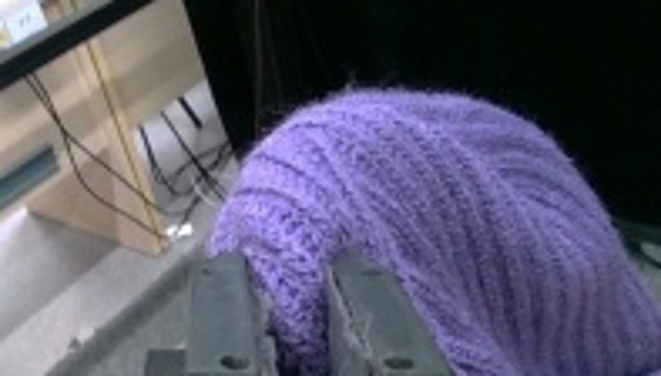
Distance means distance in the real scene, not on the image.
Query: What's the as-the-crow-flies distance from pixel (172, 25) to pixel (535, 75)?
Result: Approximately 2.6 ft
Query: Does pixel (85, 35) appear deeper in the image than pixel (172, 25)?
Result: No
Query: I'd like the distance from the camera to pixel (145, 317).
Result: Approximately 5.0 ft
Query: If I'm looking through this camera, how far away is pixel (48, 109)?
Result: Approximately 4.7 ft
